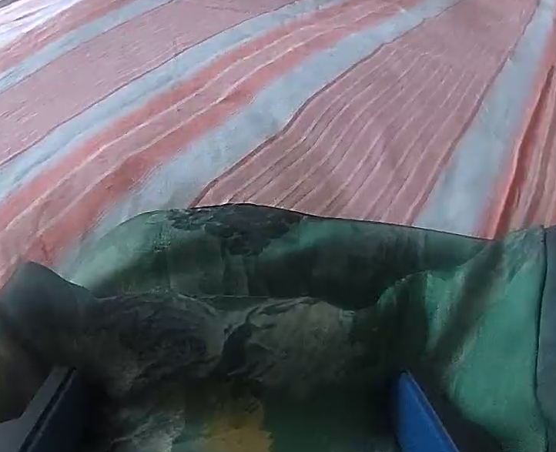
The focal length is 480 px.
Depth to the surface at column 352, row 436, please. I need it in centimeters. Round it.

10

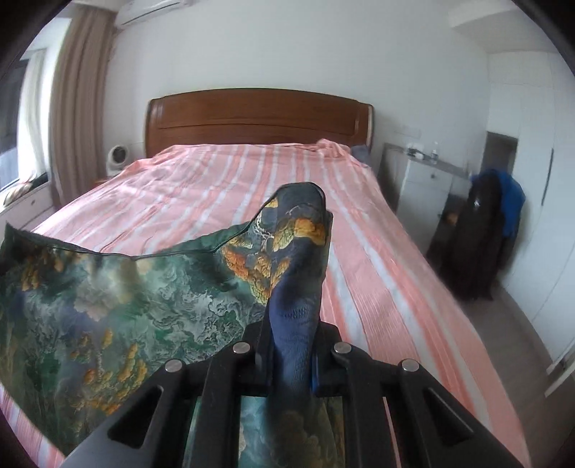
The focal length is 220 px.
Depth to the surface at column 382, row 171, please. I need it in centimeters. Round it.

164

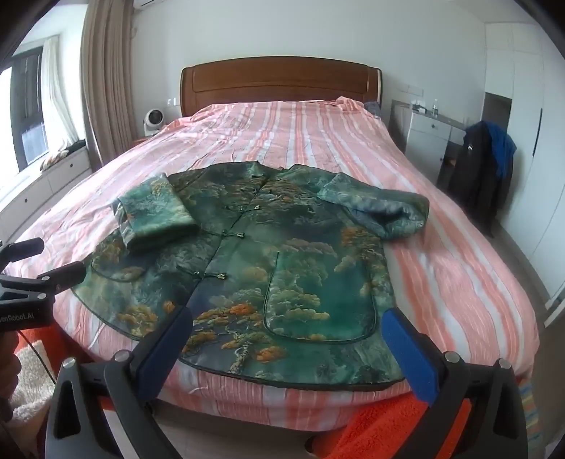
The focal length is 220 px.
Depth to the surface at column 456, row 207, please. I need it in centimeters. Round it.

56

